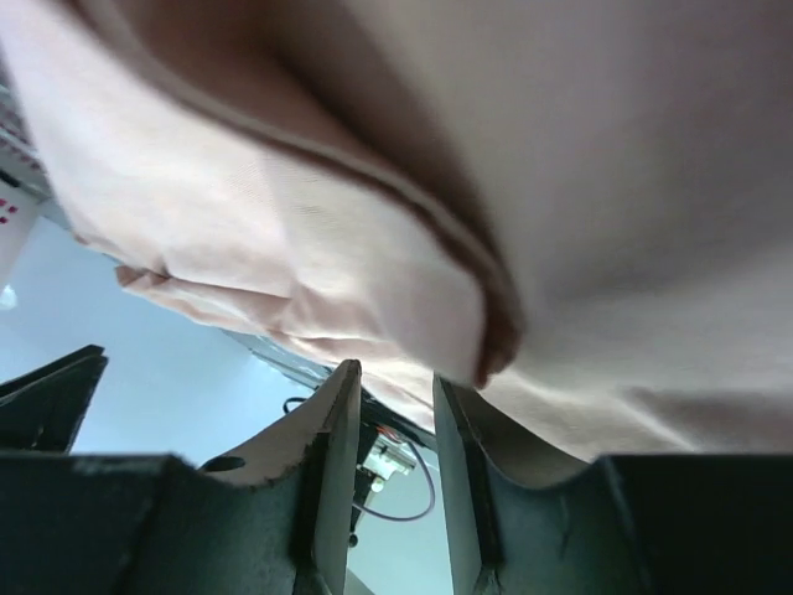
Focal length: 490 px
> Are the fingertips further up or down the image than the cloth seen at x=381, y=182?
Down.
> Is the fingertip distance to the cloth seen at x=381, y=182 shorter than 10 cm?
Yep.
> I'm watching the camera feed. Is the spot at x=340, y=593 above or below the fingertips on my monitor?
Below.
